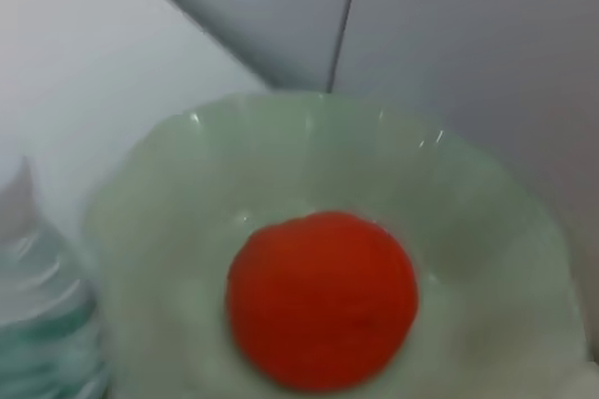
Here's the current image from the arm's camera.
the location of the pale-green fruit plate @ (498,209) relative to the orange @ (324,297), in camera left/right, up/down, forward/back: 88 millimetres right, 40 millimetres up and 63 millimetres forward
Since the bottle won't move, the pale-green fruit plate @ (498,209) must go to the left in the image to meet it.
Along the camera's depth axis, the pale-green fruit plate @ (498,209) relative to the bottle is farther.
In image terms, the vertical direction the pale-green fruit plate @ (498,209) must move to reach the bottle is down.
